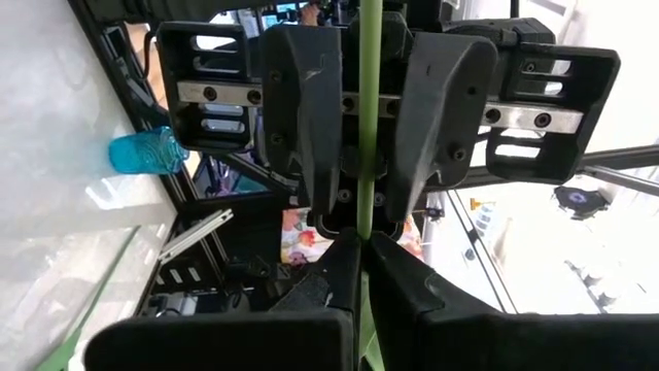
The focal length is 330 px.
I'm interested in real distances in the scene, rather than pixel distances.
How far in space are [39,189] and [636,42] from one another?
10.293ft

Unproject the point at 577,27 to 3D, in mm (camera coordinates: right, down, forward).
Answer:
(1996, -1318, 2694)

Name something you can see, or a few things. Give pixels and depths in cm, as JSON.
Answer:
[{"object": "stem", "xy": [368, 123], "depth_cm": 9.1}]

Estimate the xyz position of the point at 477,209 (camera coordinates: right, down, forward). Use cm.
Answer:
(144.2, 21.0, 332.4)

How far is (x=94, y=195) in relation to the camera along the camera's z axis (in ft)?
1.43

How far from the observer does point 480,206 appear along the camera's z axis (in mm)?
3305

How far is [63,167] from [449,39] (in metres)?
0.45

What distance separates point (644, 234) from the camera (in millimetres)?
1857

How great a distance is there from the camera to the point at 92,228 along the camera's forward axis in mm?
424

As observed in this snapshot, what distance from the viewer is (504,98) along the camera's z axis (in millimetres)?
149

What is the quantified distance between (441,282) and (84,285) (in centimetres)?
47.3

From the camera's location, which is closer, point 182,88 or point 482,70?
point 482,70

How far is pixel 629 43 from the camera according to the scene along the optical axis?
7.389 feet

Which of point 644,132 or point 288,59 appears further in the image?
point 644,132

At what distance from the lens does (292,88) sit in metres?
0.13

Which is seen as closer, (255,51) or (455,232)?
(255,51)

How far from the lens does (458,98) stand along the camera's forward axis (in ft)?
0.42

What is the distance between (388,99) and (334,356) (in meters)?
0.12
